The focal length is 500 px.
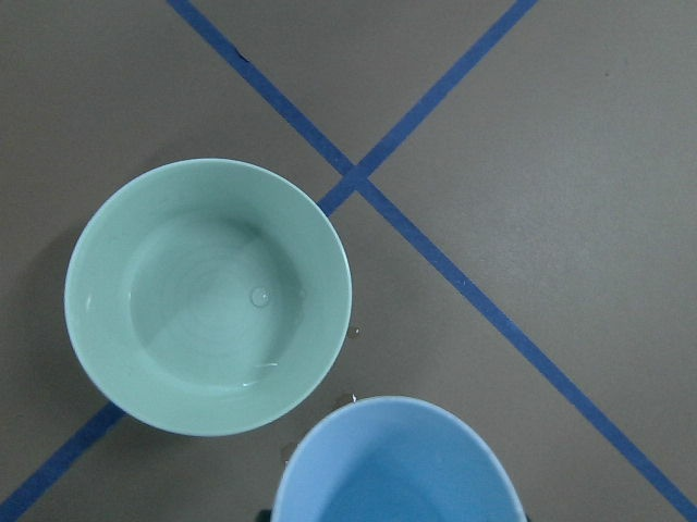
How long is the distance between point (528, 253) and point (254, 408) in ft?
0.605

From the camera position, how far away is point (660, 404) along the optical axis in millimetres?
307

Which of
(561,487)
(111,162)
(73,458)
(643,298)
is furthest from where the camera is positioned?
(643,298)

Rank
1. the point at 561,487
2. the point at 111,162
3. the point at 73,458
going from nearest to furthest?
the point at 73,458, the point at 111,162, the point at 561,487

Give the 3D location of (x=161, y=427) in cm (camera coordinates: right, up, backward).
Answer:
(-7.4, -6.7, -19.8)

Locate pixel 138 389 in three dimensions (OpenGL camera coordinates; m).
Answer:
(-0.090, -0.056, -0.215)

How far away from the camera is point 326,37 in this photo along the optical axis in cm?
29.6

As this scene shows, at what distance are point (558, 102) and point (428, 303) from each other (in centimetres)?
16.1

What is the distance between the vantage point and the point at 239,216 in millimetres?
252

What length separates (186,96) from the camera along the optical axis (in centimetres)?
27.2

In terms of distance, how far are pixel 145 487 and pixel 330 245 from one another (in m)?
0.144

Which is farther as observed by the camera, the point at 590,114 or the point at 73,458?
the point at 590,114

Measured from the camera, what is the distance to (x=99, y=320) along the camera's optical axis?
219mm

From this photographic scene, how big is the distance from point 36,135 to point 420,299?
0.217m

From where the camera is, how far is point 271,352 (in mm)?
250

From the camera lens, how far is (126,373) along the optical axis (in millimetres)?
220

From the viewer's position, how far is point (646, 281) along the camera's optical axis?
1.046 feet

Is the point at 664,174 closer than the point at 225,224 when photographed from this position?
No

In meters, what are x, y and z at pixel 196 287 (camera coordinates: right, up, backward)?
(-0.076, -0.014, -0.251)

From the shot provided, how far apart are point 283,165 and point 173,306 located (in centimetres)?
9.5

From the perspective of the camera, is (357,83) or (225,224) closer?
(225,224)

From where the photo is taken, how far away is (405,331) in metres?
0.277

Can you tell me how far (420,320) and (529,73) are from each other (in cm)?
17.8
